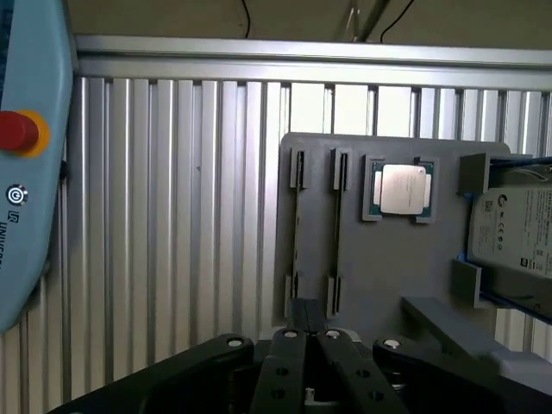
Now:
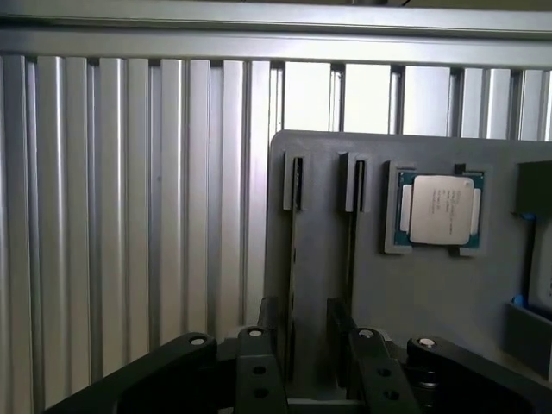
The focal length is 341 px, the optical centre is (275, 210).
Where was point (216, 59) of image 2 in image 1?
[242, 81]
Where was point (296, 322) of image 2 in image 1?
[298, 271]
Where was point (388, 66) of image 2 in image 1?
[366, 86]
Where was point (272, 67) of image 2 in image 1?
[282, 87]
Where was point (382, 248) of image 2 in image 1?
[361, 217]
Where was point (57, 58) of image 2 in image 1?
[127, 80]
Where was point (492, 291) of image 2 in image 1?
[441, 249]
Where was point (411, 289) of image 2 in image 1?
[383, 247]
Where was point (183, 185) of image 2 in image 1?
[217, 172]
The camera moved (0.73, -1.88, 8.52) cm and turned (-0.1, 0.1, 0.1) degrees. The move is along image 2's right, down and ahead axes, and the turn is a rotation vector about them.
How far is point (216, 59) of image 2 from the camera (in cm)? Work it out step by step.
Match in image 1: (242, 81)
Lens distortion: small
Corrected for the turn = (242, 81) rotated by (0.1, -0.1, -0.1) degrees = (241, 80)
Parallax in x = 241 - 216 = 25 px
Pixels from centre = 241 - 275 = -34 px
Depth = (focal length · move right - pixels from centre · move ahead) / parallax = (341 · 0.73 - (-34) · 8.52) / 25 = (248.93 - (-289.68)) / 25 = 538.61 / 25 = 21.5 cm
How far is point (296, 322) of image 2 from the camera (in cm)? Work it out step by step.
Match in image 1: (298, 271)
Lens distortion: small
Corrected for the turn = (298, 271) rotated by (0.1, -0.1, -0.1) degrees = (298, 270)
Parallax in y = 270 - 322 = -52 px
Pixels from centre = 270 - 210 = 60 px
Depth = (focal length · move down - pixels from centre · move ahead) / parallax = (341 · (-1.88) - 60 · 8.52) / (-52) = (-641.08 - 511.2) / (-52) = -1152.28 / (-52) = 22.2 cm
